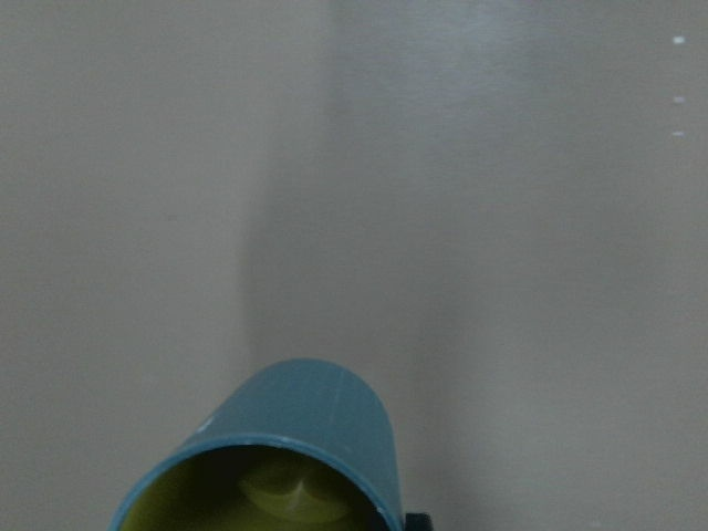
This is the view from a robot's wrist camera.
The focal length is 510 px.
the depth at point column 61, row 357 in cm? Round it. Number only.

30

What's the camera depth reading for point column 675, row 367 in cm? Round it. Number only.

26

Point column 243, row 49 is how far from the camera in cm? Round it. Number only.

29

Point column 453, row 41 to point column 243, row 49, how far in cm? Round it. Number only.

11

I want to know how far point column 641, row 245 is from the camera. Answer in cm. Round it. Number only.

26

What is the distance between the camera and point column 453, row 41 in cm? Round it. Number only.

27

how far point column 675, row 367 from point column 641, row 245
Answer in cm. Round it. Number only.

6

